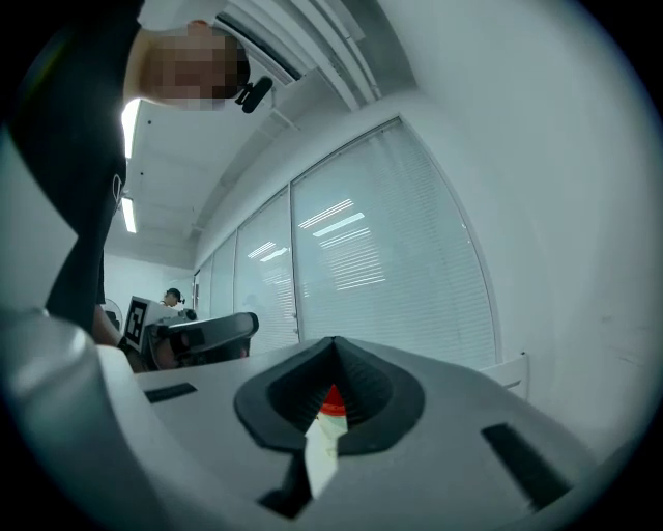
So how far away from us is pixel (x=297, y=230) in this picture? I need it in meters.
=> around 1.22m
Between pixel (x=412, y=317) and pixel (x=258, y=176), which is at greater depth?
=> pixel (x=258, y=176)
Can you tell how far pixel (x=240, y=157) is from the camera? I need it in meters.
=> around 2.08m
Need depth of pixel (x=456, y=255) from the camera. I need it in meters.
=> around 0.58m
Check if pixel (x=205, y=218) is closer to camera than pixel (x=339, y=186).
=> no
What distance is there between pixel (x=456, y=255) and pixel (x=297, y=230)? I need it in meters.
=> around 1.07m
